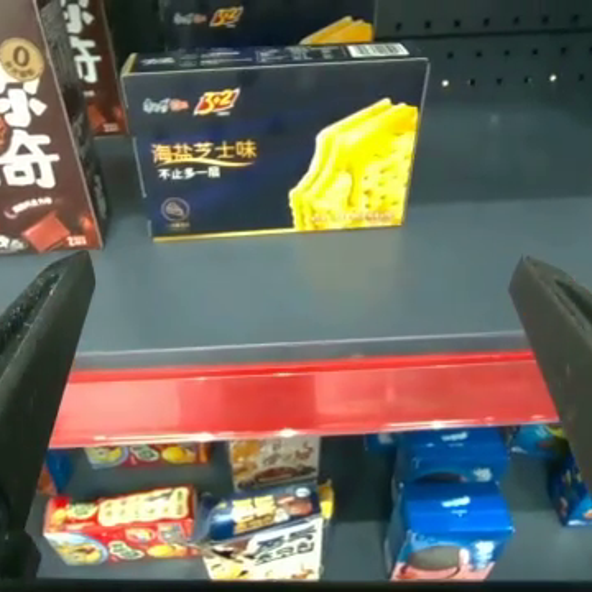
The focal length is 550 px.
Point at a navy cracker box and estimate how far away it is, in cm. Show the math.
Pixel: (277, 147)
Edges: (274, 48), (285, 232)
Span in pixels = √((285 - 274)² + (232 - 48)²) = 184 px
Physical span ≈ 10.4 cm
Distance = focal length · physical span / span in pixels = 550 · 10.4 / 184 = 31.1 cm
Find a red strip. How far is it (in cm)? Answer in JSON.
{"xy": [293, 387], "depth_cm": 26.8}
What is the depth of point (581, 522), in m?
0.600
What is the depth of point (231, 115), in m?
0.287
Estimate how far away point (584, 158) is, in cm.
40.3
